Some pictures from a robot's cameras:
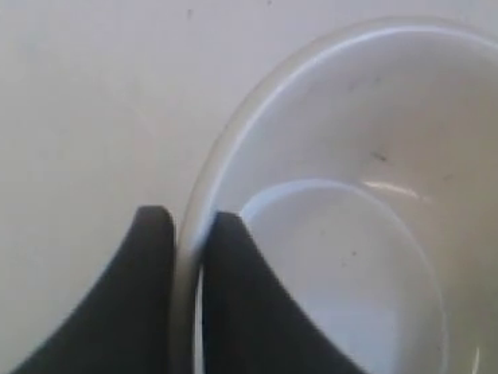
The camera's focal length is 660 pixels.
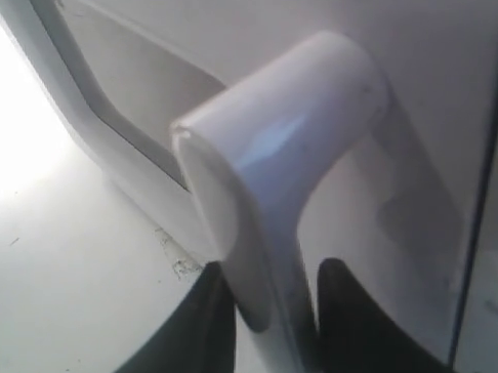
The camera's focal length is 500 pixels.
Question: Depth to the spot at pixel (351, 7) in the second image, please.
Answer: 8.8 centimeters

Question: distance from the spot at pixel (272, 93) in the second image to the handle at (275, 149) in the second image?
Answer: 1.0 centimeters

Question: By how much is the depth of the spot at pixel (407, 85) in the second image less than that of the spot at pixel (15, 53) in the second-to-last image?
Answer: 10.6 centimeters

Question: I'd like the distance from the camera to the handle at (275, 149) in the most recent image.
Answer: 8.2 centimeters

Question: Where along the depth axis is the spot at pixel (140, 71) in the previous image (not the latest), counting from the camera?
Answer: 20.1 centimeters

